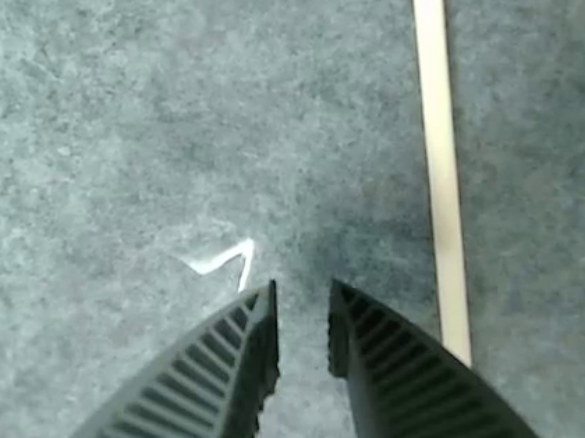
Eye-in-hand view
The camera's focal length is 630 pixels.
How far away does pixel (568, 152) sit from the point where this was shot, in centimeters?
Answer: ~12.7 centimeters
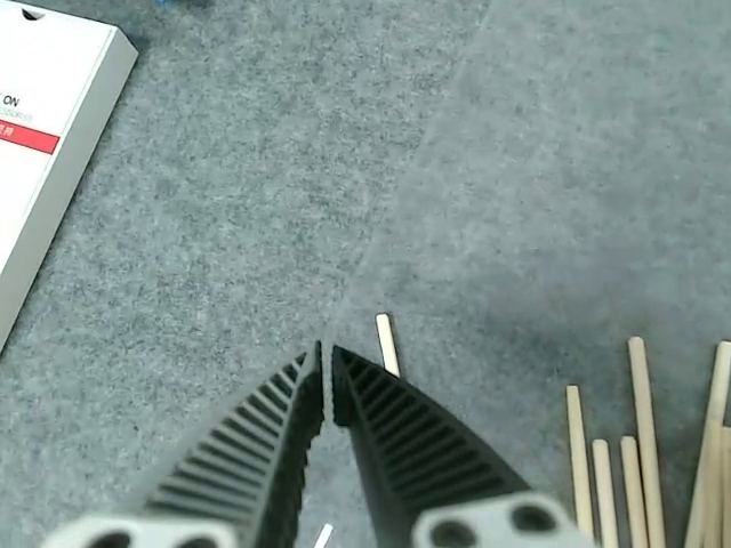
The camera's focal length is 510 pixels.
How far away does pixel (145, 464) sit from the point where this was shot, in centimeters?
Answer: ~23.6 centimeters
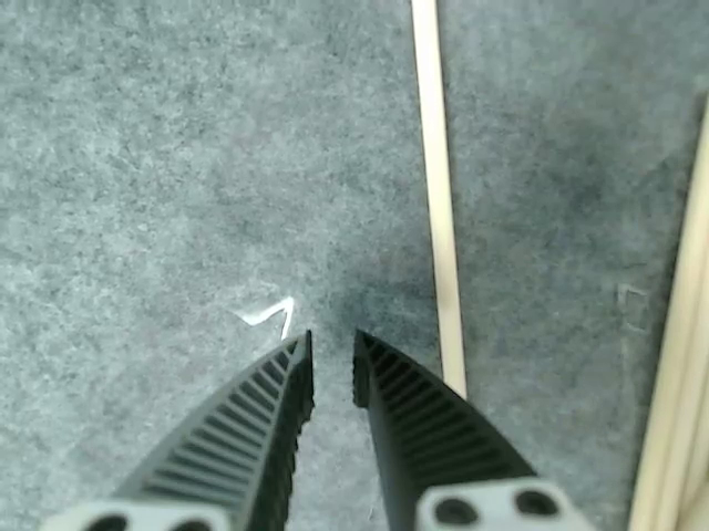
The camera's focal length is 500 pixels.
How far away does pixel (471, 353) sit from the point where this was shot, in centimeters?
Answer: ~13.7 centimeters
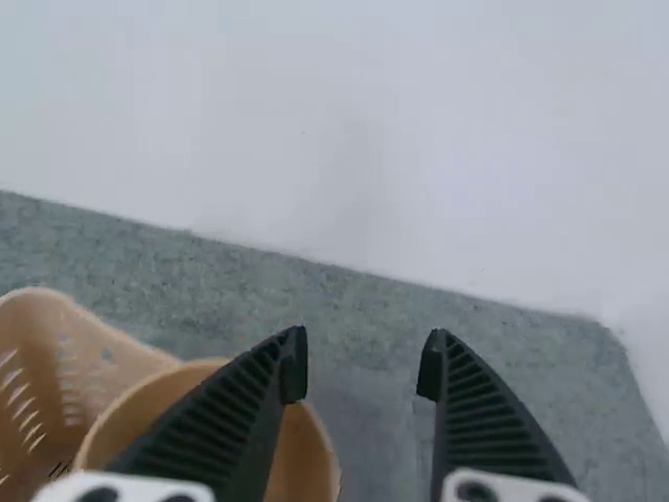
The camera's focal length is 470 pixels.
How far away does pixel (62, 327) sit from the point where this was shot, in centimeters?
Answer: ~20.0 centimeters
